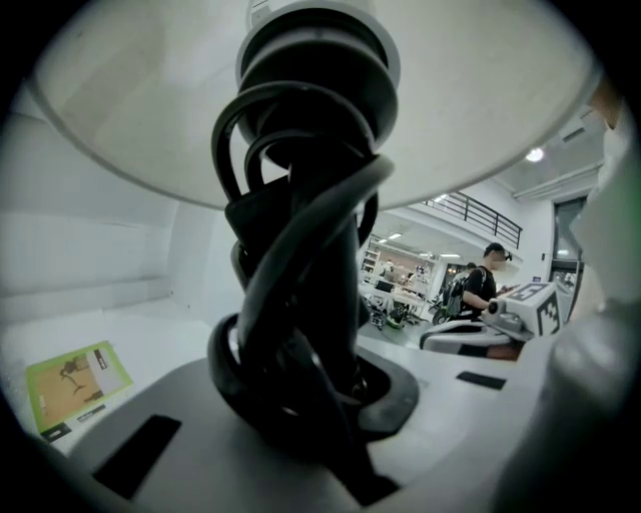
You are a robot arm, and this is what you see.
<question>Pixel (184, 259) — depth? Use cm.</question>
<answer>45.9 centimeters</answer>
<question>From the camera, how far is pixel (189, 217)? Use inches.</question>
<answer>17.5 inches</answer>
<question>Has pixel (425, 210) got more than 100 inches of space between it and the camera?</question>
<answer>yes</answer>
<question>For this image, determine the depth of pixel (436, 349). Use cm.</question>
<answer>12.9 centimeters</answer>
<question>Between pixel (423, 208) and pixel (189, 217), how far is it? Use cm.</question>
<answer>437.8 centimeters</answer>
